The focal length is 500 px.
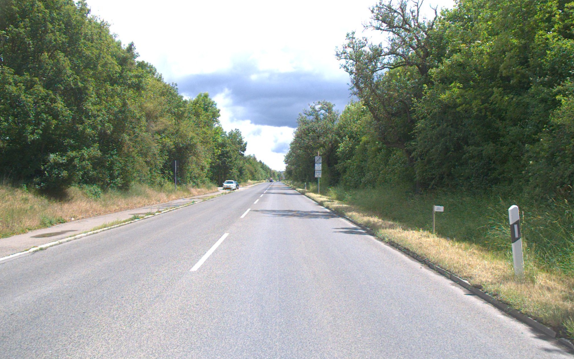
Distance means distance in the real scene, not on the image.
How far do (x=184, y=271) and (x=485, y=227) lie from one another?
8.35 m

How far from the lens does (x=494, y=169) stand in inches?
697

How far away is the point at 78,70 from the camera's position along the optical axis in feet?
69.6

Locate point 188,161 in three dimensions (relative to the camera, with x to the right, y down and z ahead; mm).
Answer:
(-10085, -1790, 50716)

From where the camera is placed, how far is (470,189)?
18.8m

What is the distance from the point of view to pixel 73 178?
2218 cm

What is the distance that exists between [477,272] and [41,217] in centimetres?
1464

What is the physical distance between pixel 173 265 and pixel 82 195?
16829mm

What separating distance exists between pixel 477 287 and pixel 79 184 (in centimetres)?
2283

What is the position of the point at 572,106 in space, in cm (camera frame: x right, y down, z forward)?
(634, -154, 1098)

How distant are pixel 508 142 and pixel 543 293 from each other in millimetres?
11907

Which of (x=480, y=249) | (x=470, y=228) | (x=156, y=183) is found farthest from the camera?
(x=156, y=183)

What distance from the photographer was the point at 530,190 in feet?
46.2

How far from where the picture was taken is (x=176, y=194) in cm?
4072

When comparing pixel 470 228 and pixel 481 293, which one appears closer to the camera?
pixel 481 293

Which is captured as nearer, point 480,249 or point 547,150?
point 480,249

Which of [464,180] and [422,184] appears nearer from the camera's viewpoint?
[464,180]

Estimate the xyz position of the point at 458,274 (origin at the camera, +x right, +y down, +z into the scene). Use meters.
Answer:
(2.74, 1.45, 7.95)

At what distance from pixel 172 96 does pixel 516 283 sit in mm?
44195

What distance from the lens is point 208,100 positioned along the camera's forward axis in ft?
204

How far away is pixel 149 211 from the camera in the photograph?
84.6ft

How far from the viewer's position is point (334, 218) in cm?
1978

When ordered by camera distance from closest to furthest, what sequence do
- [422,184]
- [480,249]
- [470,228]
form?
[480,249], [470,228], [422,184]
